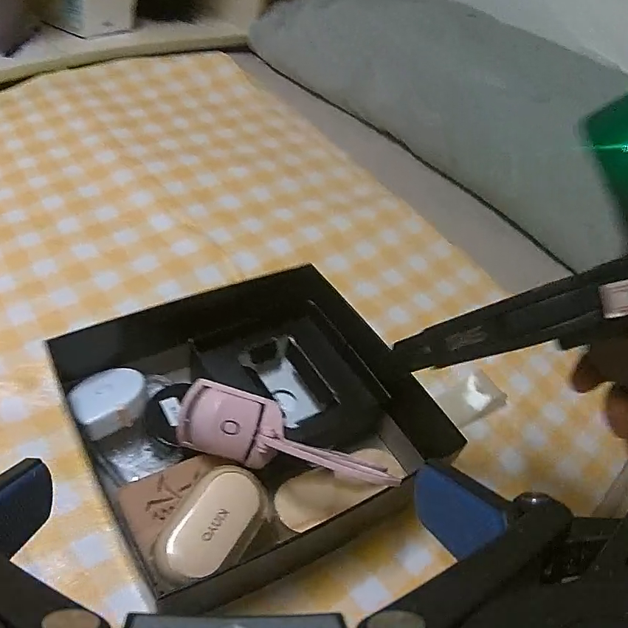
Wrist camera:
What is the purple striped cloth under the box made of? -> It isn't purple striped; it's yellow and white checked.
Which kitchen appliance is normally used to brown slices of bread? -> A toaster
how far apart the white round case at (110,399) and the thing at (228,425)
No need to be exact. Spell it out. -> Eight centimetres.
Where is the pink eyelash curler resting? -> The pink eyelash curler is lying on top of the other items in the open black box.
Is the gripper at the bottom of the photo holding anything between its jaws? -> No, its blue-tipped jaws are open with nothing gripped between them.
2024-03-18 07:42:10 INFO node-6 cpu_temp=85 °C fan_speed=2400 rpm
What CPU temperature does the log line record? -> 85 °C
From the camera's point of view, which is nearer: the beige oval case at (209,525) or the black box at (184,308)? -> The beige oval case.
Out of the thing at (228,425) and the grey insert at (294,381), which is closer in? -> The thing at (228,425).
